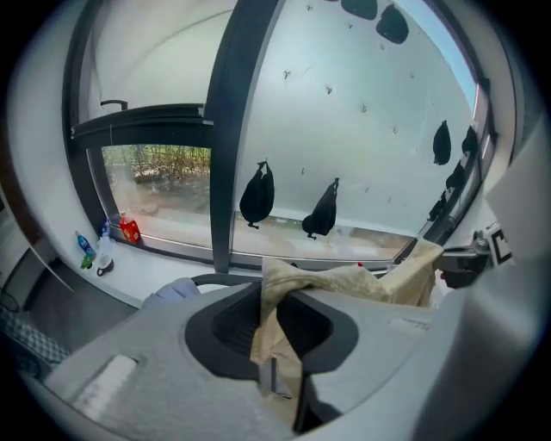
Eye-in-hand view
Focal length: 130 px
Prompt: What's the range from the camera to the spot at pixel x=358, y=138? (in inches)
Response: 15.5 inches

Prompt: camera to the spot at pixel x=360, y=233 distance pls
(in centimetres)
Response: 78.2 centimetres

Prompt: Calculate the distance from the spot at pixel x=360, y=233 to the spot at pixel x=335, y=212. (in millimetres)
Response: 406 millimetres

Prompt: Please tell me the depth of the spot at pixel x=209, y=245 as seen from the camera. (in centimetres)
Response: 71.7 centimetres

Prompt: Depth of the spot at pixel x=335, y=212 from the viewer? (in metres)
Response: 0.557 metres

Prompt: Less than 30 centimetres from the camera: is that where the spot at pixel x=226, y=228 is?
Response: no

